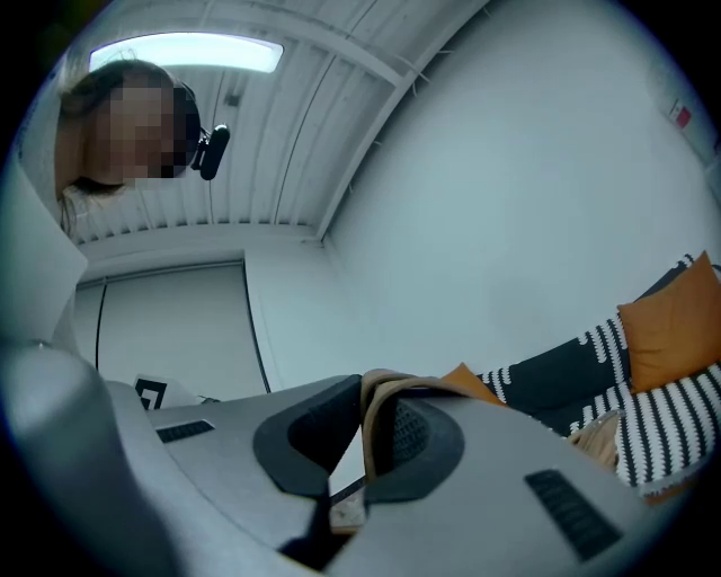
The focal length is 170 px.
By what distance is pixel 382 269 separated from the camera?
5.277 feet

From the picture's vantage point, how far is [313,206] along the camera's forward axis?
6.587ft

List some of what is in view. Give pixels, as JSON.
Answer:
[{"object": "tan strap", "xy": [368, 418]}]

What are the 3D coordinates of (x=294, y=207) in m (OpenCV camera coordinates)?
(-0.837, -1.038, 1.899)

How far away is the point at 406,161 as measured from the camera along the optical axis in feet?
4.11

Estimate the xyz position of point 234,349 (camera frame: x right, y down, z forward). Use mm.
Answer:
(-1254, 571, 1402)

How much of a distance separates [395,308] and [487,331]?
775 mm

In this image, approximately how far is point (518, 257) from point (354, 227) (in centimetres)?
157.5

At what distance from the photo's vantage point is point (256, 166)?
1.26 metres

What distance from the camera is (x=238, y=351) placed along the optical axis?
141.4cm

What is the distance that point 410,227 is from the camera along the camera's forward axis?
1326 millimetres

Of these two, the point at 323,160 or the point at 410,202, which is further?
the point at 323,160

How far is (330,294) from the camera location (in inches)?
77.35

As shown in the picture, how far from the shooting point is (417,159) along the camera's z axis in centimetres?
116.9

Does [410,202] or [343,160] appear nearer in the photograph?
[410,202]

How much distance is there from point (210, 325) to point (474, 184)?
255.5 cm

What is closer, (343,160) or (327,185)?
(343,160)

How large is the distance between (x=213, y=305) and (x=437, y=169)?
242.9cm
